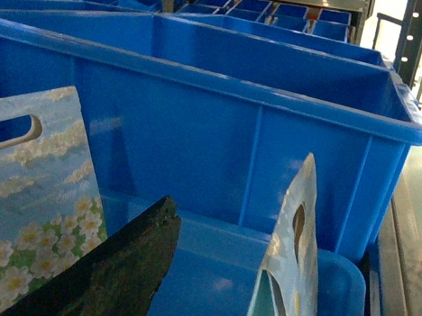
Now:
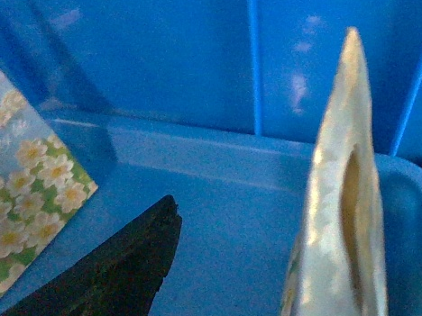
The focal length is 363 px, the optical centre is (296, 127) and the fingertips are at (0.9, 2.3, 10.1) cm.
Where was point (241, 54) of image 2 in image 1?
[241, 168]
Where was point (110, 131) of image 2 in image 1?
[130, 207]
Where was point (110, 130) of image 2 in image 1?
[130, 205]
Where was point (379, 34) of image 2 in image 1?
[329, 166]
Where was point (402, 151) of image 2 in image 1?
[342, 250]
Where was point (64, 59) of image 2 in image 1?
[118, 151]
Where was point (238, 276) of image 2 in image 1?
out of view
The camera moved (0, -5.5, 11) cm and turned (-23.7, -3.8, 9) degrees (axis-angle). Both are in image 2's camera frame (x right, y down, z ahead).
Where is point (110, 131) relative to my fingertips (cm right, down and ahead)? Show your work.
In image 1: (130, 207)
Lens distortion: small
Corrected for the turn = (130, 207) rotated by (23.7, 3.8, -9) degrees = (163, 77)
Parallax in y = 77 - 131 = -54 px
Pixels from centre = 77 - 127 = -50 px
Depth = (focal length * move down - pixels from centre * move ahead) / parallax = (363 * (-5.5) - (-50) * 11) / (-54) = (-1996.5 - (-550)) / (-54) = -1446.5 / (-54) = 26.8 cm
Right of the camera ~ -13.9 cm
Down from the camera ~ 0.3 cm
From the fingertips = (right, down, depth) - fingertips = (-13.9, 0.3, 26.8) - (0.9, 2.3, 10.1) = (-14.8, -2.0, 16.7) cm
Between the fingers? no
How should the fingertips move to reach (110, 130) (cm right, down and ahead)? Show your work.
In image 1: (130, 205)
Lens distortion: small
Corrected for the turn = (130, 205) rotated by (23.7, 3.8, -9) degrees = (163, 76)
Parallax in y = 76 - 130 = -54 px
Pixels from centre = 76 - 127 = -51 px
Depth = (focal length * move down - pixels from centre * move ahead) / parallax = (363 * (-5.5) - (-51) * 11) / (-54) = (-1996.5 - (-561)) / (-54) = -1435.5 / (-54) = 26.6 cm
Right of the camera ~ -13.8 cm
Down from the camera ~ 0.2 cm
From the fingertips = (right, down, depth) - fingertips = (-13.8, 0.2, 26.6) - (0.9, 2.3, 10.1) = (-14.7, -2.1, 16.5) cm
Between the fingers? no
